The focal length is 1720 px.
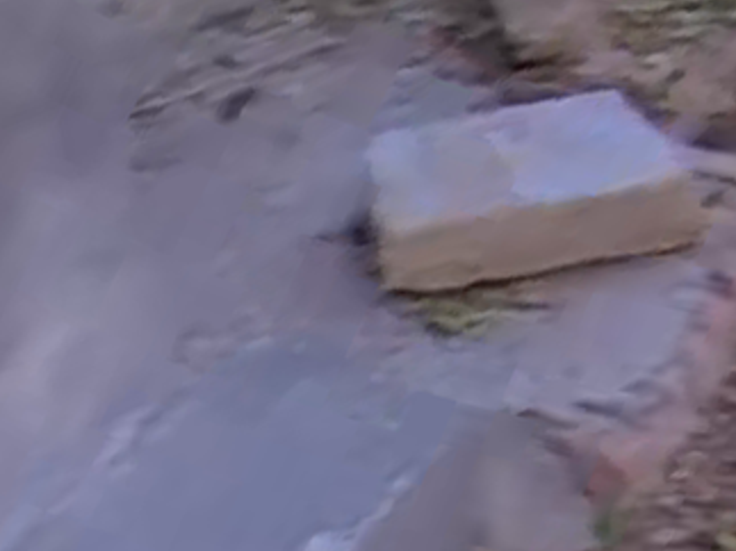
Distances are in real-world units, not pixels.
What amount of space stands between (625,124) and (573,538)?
44.6 centimetres

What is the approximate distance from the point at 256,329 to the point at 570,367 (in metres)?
0.321

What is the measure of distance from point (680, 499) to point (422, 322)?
0.318 metres

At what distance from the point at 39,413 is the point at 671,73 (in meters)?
0.872

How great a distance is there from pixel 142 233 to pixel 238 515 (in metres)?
0.283

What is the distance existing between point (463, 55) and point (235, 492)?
24.69 inches

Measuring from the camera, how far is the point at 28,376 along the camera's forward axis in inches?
60.53

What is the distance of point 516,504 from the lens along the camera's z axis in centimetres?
167.9

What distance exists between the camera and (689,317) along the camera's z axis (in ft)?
5.650

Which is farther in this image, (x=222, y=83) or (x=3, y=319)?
(x=222, y=83)

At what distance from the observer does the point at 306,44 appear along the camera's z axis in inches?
81.28

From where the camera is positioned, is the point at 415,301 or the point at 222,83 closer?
the point at 415,301

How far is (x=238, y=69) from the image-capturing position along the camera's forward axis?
2.034 metres

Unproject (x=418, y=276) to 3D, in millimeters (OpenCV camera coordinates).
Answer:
(52, 1, 1786)

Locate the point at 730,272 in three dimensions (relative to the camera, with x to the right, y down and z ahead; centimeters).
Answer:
(36.5, -0.3, 173.3)

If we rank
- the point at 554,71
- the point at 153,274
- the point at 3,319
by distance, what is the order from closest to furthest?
the point at 3,319 < the point at 153,274 < the point at 554,71

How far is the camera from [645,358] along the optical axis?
1.716m

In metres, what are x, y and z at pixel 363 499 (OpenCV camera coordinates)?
(-0.004, 0.210, 1.598)

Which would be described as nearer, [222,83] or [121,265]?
[121,265]

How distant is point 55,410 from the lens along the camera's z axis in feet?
5.182

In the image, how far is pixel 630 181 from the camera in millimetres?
1802

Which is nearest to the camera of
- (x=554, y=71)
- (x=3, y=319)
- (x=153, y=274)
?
(x=3, y=319)

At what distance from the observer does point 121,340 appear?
1.635 m
